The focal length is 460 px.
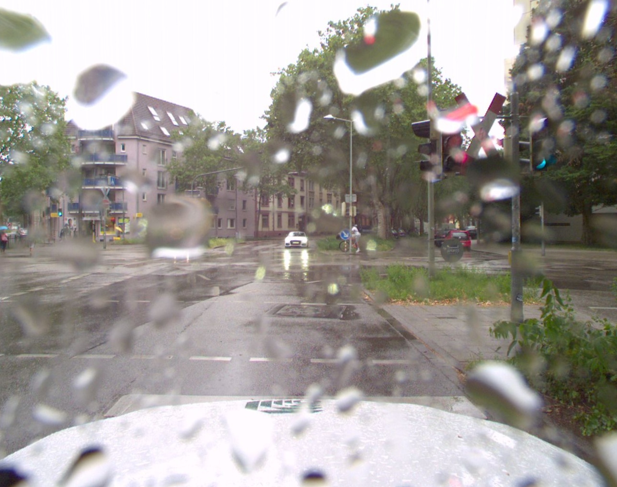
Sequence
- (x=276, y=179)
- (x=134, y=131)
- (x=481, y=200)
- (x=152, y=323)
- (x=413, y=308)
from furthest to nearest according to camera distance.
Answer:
(x=276, y=179)
(x=134, y=131)
(x=481, y=200)
(x=413, y=308)
(x=152, y=323)

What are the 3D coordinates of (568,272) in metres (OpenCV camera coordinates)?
(3.63, 0.40, 6.84)

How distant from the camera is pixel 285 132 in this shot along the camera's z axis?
109 ft

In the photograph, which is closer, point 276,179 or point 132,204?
point 132,204

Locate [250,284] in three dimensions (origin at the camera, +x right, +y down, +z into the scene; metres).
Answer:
(-1.50, 0.99, 11.59)

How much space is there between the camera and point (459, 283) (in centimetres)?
1070

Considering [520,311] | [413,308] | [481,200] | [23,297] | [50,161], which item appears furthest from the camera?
[481,200]

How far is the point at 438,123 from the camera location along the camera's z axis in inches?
284

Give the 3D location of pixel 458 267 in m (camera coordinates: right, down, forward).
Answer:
(3.76, 0.60, 12.15)

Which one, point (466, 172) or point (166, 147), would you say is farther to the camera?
point (166, 147)

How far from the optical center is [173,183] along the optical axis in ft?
176

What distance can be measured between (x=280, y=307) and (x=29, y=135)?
135ft

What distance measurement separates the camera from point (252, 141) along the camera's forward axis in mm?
64571

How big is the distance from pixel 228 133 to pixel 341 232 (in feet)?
104

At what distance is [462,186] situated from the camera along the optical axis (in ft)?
24.0

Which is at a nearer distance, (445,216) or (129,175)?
(445,216)

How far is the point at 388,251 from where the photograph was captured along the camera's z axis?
3161cm

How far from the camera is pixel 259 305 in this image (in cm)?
882

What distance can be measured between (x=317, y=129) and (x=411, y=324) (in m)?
27.8

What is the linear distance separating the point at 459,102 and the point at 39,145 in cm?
3923

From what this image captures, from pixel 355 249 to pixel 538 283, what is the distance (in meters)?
17.6

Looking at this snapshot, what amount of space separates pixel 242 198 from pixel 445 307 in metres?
62.6

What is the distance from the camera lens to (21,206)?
188 feet
